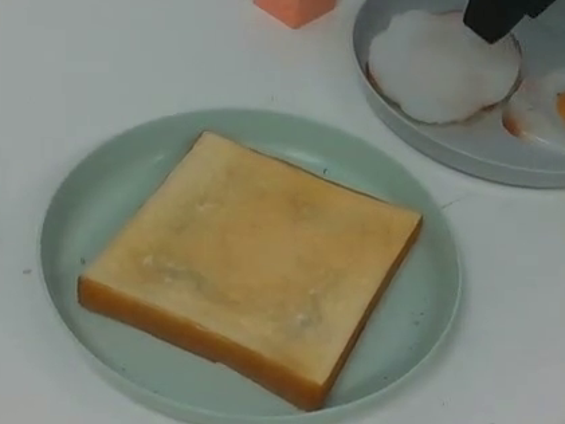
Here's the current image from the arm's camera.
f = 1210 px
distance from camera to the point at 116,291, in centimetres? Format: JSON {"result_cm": 52.7}
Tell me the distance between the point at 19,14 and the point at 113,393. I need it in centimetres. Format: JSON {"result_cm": 27.1}
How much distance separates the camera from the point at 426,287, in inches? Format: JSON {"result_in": 22.8}
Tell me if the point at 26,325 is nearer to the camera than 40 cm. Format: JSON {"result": false}
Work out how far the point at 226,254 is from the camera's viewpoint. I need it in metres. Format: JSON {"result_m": 0.553}
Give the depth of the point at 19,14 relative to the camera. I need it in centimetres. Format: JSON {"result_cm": 69.3}
